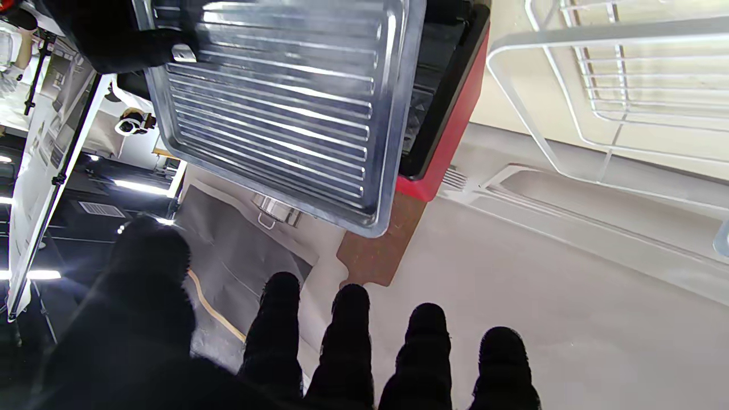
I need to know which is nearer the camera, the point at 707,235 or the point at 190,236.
point at 707,235
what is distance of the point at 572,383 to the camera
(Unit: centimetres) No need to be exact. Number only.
50
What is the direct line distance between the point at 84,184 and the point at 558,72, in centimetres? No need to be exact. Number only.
477
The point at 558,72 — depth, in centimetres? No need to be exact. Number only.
36
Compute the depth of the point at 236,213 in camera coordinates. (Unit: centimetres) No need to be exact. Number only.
95
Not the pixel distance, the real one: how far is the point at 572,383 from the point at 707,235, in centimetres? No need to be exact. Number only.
30
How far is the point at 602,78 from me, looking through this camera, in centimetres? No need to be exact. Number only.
35
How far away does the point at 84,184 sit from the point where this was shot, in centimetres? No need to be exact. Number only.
369
